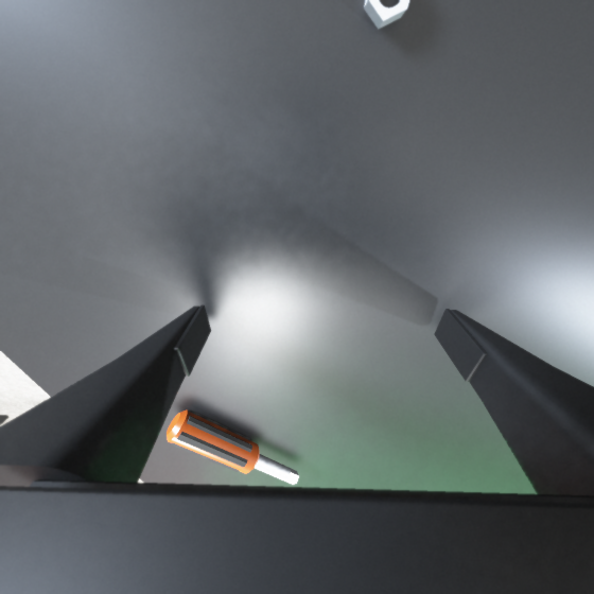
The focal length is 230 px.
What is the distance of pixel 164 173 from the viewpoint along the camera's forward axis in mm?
81

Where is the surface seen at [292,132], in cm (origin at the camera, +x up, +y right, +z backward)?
(5.2, -0.2, -7.3)

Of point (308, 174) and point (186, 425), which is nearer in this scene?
point (308, 174)

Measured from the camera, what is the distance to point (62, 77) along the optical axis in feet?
0.224

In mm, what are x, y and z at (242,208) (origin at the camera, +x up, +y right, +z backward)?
(33, -20, -86)

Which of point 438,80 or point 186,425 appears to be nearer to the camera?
point 438,80

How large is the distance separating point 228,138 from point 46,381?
0.621 ft

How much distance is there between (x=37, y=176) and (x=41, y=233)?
0.078ft

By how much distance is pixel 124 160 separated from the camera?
7.9cm

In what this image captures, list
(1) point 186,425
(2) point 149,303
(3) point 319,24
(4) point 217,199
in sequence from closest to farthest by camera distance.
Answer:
(3) point 319,24 < (4) point 217,199 < (2) point 149,303 < (1) point 186,425

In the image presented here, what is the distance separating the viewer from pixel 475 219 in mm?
85

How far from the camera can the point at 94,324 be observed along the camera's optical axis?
4.75 inches

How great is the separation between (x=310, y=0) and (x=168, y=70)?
0.042m

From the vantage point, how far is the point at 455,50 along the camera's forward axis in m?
0.062

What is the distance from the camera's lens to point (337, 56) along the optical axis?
0.064 m

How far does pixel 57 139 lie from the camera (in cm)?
7.7

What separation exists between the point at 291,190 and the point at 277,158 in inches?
0.42
